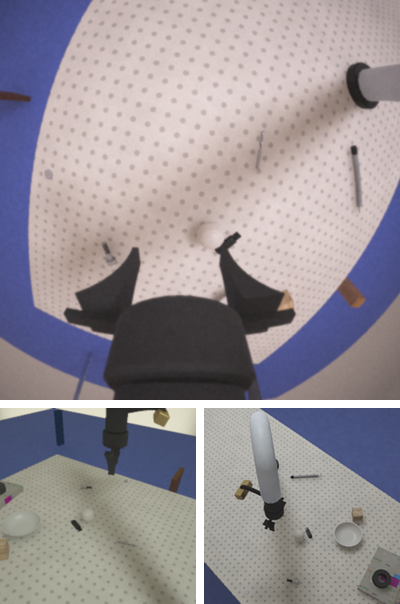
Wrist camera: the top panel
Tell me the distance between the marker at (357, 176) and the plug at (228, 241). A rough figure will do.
28 cm.
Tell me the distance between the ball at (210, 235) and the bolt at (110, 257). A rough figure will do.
18 cm.
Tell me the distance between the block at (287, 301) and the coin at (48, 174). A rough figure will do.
52 cm.
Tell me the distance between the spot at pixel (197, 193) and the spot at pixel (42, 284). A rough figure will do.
42 cm.
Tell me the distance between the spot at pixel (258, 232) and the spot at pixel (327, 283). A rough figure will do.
28 cm.
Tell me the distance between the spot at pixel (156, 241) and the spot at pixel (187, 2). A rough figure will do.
39 cm.
